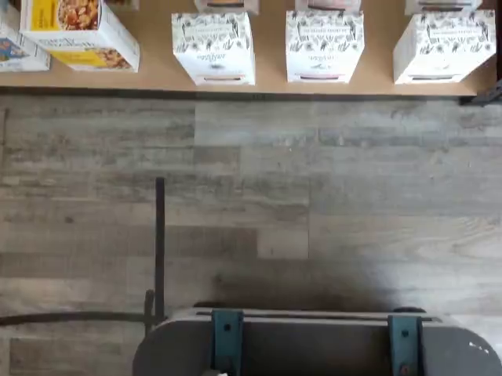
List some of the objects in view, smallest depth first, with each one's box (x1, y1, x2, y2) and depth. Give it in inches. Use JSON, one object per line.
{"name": "white patterned box", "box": [393, 10, 497, 84], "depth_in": 28.8}
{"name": "white patterned box", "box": [286, 11, 365, 83], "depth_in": 29.4}
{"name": "yellow and white box", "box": [172, 13, 255, 85], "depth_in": 29.8}
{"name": "yellow and white box", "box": [20, 0, 140, 72], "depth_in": 30.1}
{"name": "yellow and white box", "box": [0, 2, 50, 72], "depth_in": 35.3}

